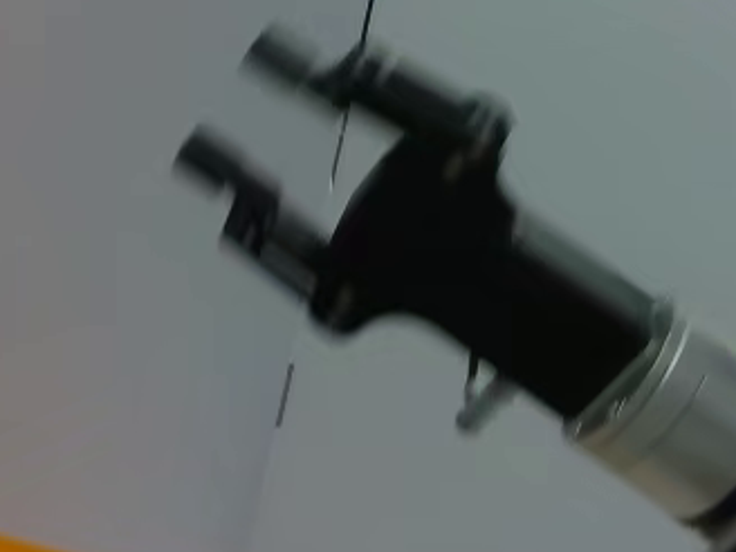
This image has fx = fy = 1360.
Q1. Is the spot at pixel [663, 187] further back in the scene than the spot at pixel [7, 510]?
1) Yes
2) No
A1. 1

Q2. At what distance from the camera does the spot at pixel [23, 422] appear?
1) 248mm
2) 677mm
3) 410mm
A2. 2

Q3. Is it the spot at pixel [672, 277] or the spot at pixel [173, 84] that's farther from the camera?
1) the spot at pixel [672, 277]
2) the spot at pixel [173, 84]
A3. 1

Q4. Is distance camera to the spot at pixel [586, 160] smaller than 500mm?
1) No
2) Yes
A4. 1

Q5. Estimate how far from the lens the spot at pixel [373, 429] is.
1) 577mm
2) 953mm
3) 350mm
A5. 2

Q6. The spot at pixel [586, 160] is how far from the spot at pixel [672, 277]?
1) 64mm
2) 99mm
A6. 2

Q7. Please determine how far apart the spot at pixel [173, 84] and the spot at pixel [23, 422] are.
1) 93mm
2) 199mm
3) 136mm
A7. 2

